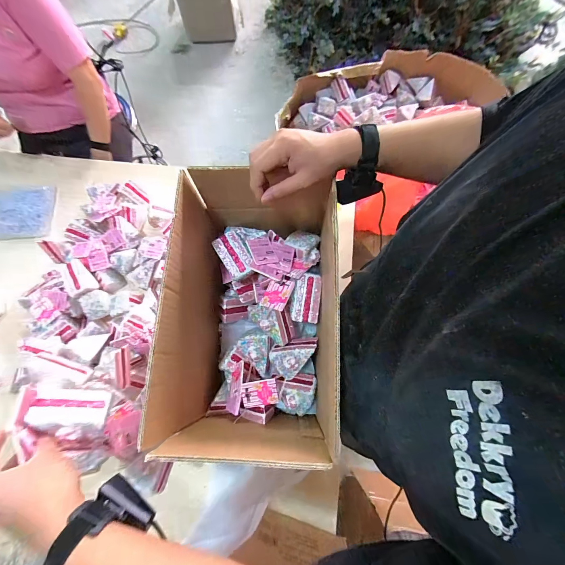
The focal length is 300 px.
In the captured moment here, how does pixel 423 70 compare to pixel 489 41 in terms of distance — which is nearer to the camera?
pixel 423 70

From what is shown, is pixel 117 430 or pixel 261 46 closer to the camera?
pixel 117 430

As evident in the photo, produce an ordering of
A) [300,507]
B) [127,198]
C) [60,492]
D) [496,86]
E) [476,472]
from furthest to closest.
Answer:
[496,86] → [127,198] → [300,507] → [60,492] → [476,472]

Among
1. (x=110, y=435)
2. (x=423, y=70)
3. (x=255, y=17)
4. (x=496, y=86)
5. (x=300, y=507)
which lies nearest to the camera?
(x=110, y=435)

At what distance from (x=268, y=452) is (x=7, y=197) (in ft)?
3.51

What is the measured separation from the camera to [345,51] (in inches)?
68.06

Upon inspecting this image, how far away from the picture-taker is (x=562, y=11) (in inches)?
65.93

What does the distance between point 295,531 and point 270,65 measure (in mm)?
2280

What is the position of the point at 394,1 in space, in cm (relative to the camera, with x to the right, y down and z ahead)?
(57.4, -144.3, 152.8)

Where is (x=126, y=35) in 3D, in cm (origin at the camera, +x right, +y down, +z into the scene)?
(-110.8, -175.6, 211.8)

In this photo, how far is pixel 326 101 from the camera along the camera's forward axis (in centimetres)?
117.0

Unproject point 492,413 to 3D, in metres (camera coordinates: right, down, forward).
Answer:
(0.123, 0.076, 0.174)

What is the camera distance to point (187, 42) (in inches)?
84.38

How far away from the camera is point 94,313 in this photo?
2.462 ft

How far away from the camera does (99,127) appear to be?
108.4 centimetres

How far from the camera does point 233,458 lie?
1.108 feet

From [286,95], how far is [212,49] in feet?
2.05

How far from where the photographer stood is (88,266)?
0.80 metres

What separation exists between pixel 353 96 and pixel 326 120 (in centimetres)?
21.7

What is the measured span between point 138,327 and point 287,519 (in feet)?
1.79

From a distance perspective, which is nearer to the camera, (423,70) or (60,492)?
(60,492)

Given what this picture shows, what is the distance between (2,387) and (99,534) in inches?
28.26

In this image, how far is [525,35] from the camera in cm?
162.5
